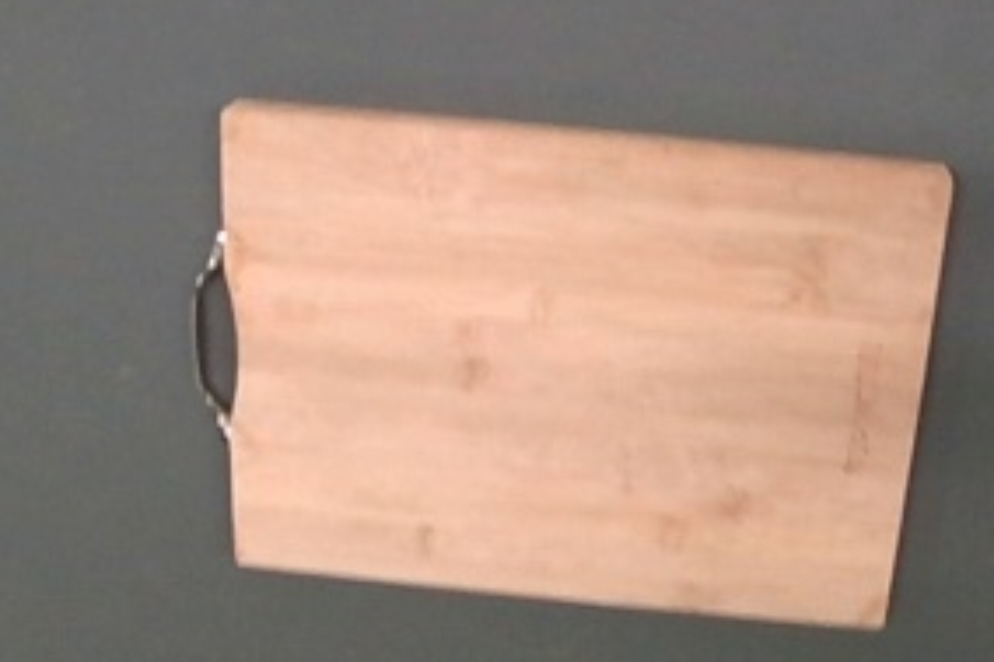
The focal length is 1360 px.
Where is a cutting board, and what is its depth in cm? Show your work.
Pixel: (607, 369)
Edge pixels: (237, 335), (917, 396)
Span in the image = sqrt((917 - 237)^2 + (396 - 335)^2) = 683 px
Real span ≈ 32.4 cm
Depth = focal length * real span / span in the image = 1360 * 32.4 / 683 = 64.5 cm
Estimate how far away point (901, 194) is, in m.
0.605
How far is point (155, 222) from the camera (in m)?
0.643
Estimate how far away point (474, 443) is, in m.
0.658
